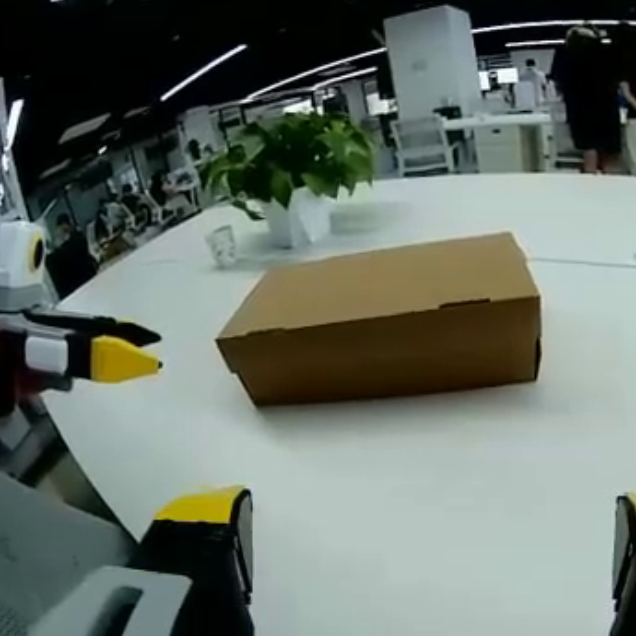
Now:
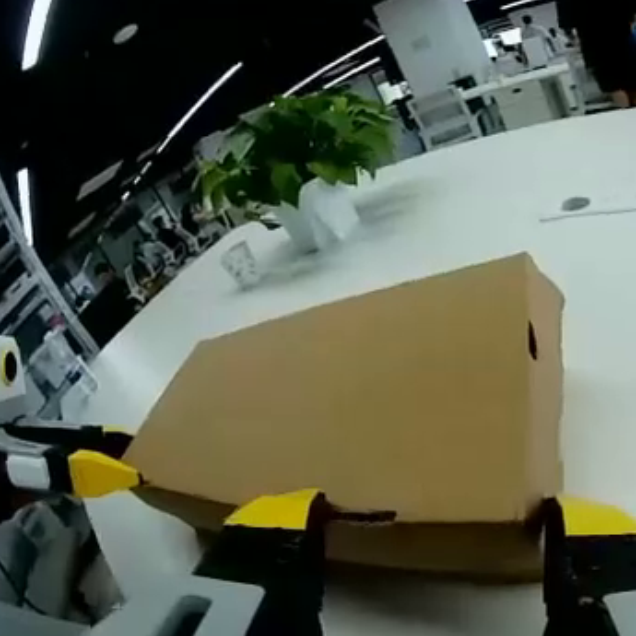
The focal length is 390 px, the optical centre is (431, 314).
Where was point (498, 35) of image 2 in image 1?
[495, 71]
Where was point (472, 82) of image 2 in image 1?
[458, 112]
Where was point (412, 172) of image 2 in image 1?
[384, 194]
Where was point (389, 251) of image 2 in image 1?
hidden
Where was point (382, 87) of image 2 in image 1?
[371, 98]
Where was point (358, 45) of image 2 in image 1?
[360, 52]
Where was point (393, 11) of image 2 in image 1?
[401, 28]
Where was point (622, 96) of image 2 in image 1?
[592, 156]
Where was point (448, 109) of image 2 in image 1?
[428, 136]
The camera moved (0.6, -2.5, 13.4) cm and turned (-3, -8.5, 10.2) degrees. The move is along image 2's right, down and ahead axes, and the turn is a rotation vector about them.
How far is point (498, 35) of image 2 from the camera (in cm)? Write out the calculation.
Match in image 1: (495, 71)
Lens distortion: too large to triangulate
Depth by eye ≈ 483.8 cm
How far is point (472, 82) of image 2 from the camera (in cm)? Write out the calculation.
Match in image 1: (458, 112)
Lens distortion: too large to triangulate
Depth by eye ≈ 449.2 cm
